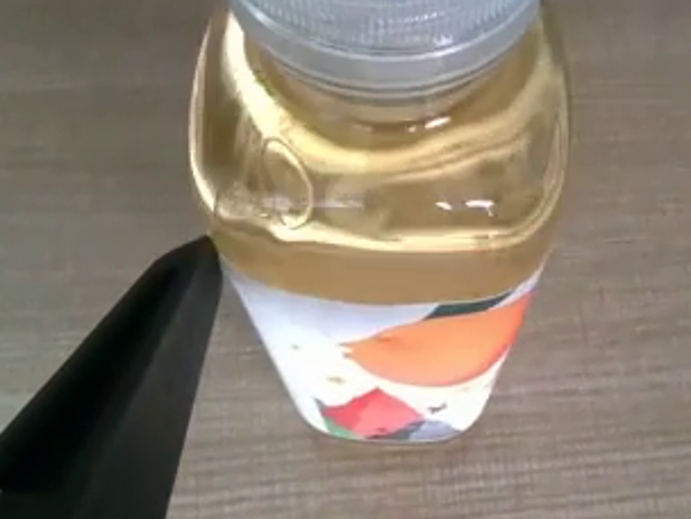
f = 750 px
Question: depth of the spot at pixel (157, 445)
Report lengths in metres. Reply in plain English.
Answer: The spot at pixel (157, 445) has a depth from the camera of 0.097 m.

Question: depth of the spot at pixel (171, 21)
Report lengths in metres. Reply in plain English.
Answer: The spot at pixel (171, 21) has a depth from the camera of 0.322 m.

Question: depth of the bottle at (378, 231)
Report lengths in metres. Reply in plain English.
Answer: The bottle at (378, 231) has a depth from the camera of 0.110 m.

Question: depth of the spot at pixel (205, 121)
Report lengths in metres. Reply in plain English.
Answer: The spot at pixel (205, 121) has a depth from the camera of 0.122 m.

